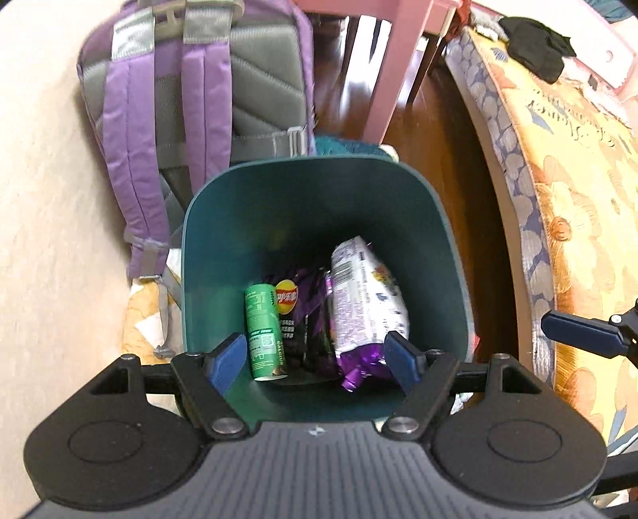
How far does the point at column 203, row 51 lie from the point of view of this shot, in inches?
9.0 inches

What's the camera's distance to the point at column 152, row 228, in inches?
15.2 inches

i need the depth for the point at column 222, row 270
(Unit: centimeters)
31.6 centimeters

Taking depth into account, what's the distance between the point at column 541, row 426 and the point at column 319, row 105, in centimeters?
136.1 centimeters

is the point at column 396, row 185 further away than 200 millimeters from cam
Yep

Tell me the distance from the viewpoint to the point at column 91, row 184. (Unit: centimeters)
34.8 centimeters

